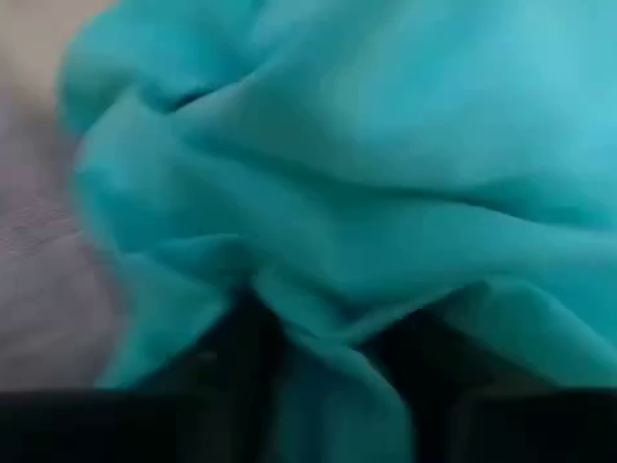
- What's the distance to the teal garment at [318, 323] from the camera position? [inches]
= 3.9
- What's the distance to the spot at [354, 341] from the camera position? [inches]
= 3.8
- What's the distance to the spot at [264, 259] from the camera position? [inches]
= 4.2
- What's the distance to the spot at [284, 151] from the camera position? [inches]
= 4.1
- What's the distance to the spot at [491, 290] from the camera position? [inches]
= 4.0
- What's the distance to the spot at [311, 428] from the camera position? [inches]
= 3.9
